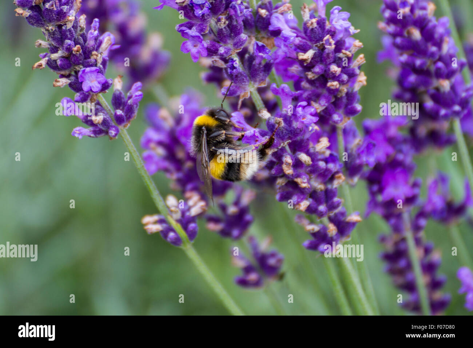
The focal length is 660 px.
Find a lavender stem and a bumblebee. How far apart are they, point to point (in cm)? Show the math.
Lavender stem: pixel (173, 222), depth ≈ 11.7 cm
Bumblebee: pixel (223, 150), depth ≈ 13.1 cm
Difference across the image ≈ 1.6 cm
Depth difference = 13.1 − 11.7 = 1.4 cm
Total distance = √(difference across the image² + depth difference²) = √(1.6² + 1.4²) = 2.1 cm
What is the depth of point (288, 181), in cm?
11.4
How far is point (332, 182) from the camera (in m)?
0.115
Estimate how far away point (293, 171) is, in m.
0.111
